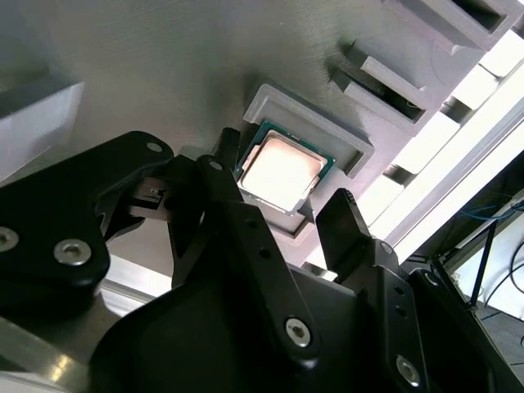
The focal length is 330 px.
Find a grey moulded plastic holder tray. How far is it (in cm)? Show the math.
Location: (273, 106)
Edge pixels: (253, 98), (367, 160)
Size in pixels = √((367 − 253)² + (160 − 98)²) = 130 px
Actual size ≈ 5.7 cm
Depth = focal length × actual size / size in pixels = 330 × 5.7 / 130 = 14.5 cm
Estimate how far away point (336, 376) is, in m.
0.065
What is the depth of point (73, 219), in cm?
7.0
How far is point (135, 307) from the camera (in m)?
0.227
